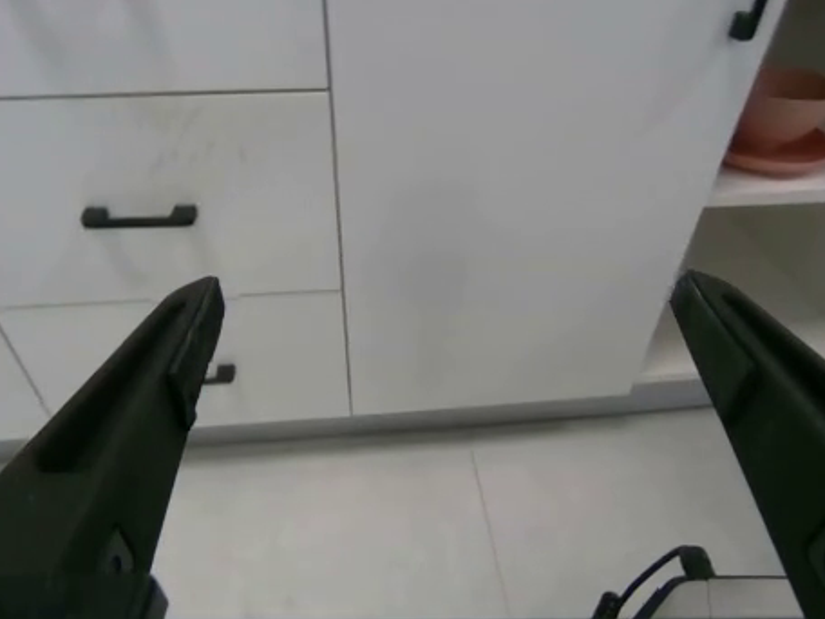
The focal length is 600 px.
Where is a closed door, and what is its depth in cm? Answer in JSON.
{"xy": [521, 178], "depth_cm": 56.7}
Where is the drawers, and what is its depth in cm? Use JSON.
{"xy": [143, 178], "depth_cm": 53.4}
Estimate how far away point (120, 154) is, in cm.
51.8
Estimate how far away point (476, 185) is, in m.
0.568
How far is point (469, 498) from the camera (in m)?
0.801
